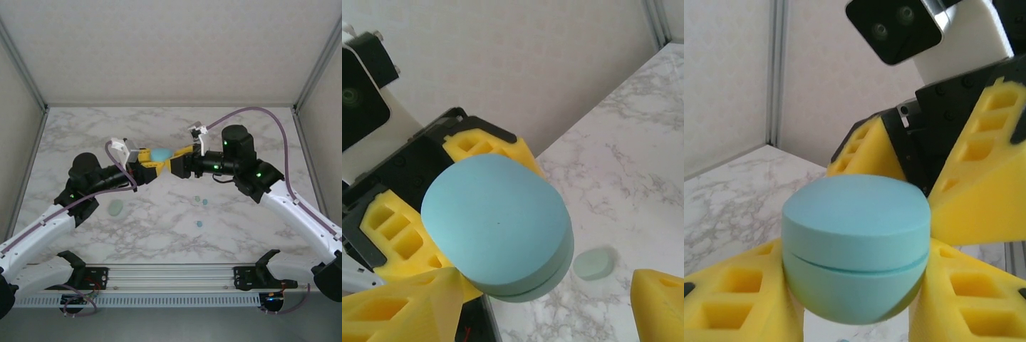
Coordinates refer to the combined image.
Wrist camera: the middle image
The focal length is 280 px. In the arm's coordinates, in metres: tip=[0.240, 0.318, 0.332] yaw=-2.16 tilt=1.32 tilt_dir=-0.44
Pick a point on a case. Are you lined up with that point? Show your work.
Case: pixel (497, 225)
Spot straight below the gripper: (547, 279)
Error right in the picture ≈ -0.004 m
Error up in the picture ≈ 0.008 m
Picture right, in the arm's axes = (cos(yaw), sin(yaw)) = (cos(-2.16), sin(-2.16)) = (-0.556, -0.831)
Picture up, in the arm's axes = (-sin(yaw), cos(yaw)) = (0.831, -0.556)
Move = error right × picture right + error up × picture up = -0.004 × (-0.556, -0.831) + 0.008 × (0.831, -0.556) = (0.009, -0.001) m
Target = tip + move = (0.240, 0.318) + (0.009, -0.001) = (0.249, 0.317) m
Length of the move = √(0.009² + (-0.001)²) = 0.009 m
Lined up (within 0.02 m)? 0.009 < 0.02, so yes
